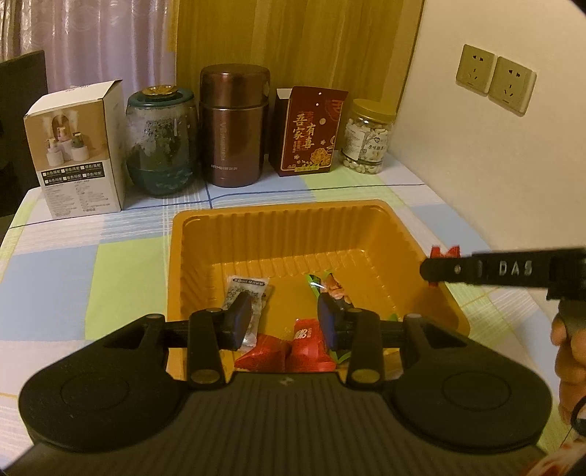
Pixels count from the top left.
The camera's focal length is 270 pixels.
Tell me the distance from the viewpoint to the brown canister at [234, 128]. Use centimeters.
39.0
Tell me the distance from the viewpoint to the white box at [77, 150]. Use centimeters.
27.9
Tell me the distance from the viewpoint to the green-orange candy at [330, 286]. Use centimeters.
29.6
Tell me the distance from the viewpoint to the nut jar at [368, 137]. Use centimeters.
49.1
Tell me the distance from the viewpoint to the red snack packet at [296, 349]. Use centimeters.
23.2
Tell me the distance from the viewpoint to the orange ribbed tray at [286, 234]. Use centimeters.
33.1
